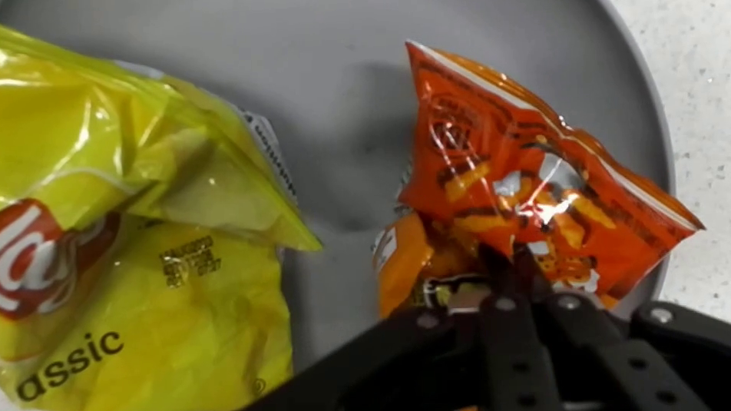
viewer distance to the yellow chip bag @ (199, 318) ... 191 mm
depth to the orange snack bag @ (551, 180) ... 149 mm
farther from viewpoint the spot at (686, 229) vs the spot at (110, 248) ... the spot at (110, 248)
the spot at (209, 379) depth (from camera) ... 196 mm
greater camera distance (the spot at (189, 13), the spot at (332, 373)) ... the spot at (189, 13)
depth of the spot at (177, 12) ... 197 mm
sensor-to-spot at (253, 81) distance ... 205 mm
